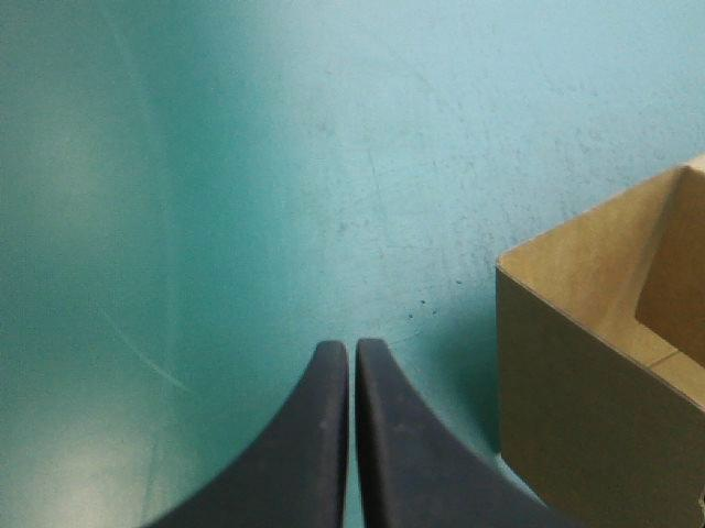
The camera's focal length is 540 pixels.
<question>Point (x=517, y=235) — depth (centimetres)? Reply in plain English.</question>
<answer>Point (x=517, y=235) appears at a camera distance of 40.1 cm.</answer>
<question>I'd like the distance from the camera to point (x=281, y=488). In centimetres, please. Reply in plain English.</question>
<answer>Point (x=281, y=488) lies at roughly 6.6 cm from the camera.</answer>
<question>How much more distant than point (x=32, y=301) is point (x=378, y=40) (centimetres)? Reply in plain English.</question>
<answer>The difference in camera distance, point (x=378, y=40) minus point (x=32, y=301), is 7.8 cm.</answer>
